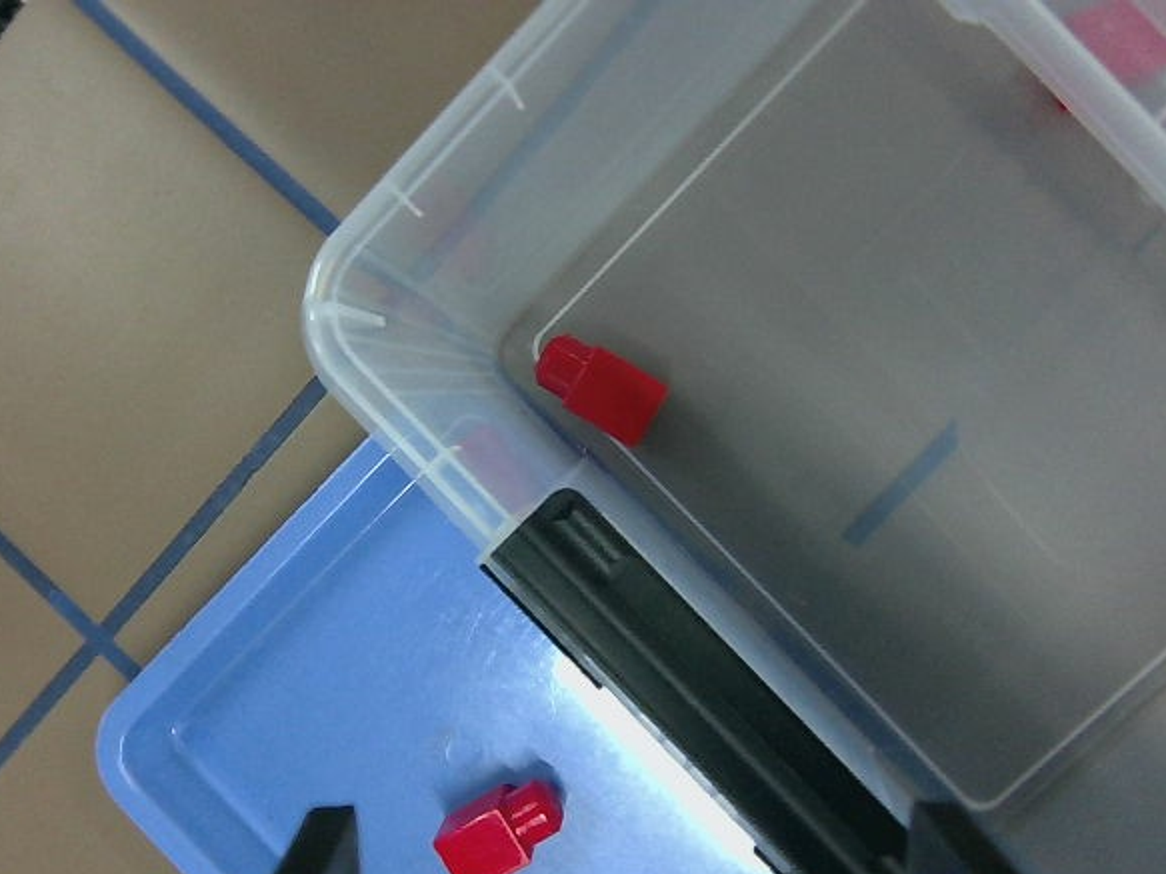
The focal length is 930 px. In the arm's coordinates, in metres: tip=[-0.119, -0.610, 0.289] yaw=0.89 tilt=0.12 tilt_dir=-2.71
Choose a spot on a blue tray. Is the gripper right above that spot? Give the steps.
Blue tray: pixel (359, 671)
Going straight down, the gripper lands at: (649, 656)
Offset right in the image: about -0.148 m
Offset up in the image: about -0.051 m
Image right, in the arm's axes = (cos(yaw), sin(yaw)) = (cos(0.89), sin(0.89)) = (0.629, 0.777)
Image up, in the arm's axes = (-sin(yaw), cos(yaw)) = (-0.777, 0.629)
Move = offset right * image right + offset up * image up = -0.148 * (0.629, 0.777) + (-0.051) * (-0.777, 0.629) = (-0.053, -0.147) m
Target = tip + move = (-0.119, -0.610) + (-0.053, -0.147) = (-0.172, -0.757) m
Length of the move = sqrt((-0.053)^2 + (-0.147)^2) = 0.156 m
Lined up (within 0.02 m)? 0.156 >= 0.02, so no
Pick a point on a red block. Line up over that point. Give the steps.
Red block: pixel (489, 839)
Going straight down, the gripper lands at: (649, 656)
Offset right in the image: about -0.078 m
Offset up in the image: about -0.121 m
Image right, in the arm's axes = (cos(yaw), sin(yaw)) = (cos(0.89), sin(0.89)) = (0.629, 0.777)
Image up, in the arm's axes = (-sin(yaw), cos(yaw)) = (-0.777, 0.629)
Move = offset right * image right + offset up * image up = -0.078 * (0.629, 0.777) + (-0.121) * (-0.777, 0.629) = (0.045, -0.137) m
Target = tip + move = (-0.119, -0.610) + (0.045, -0.137) = (-0.074, -0.747) m
Length of the move = sqrt(0.045^2 + (-0.137)^2) = 0.144 m
Already lined up (within 0.02 m)? 0.144 >= 0.02, so no
